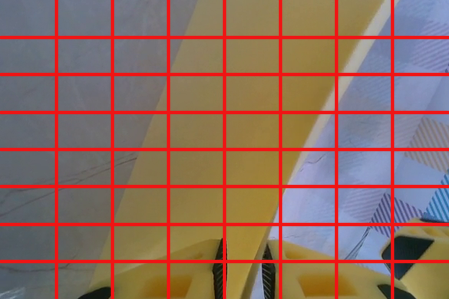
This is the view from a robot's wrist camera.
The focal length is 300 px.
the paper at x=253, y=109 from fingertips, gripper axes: 0.4 centimeters to the right / 3.5 centimeters up / 3.4 centimeters forward
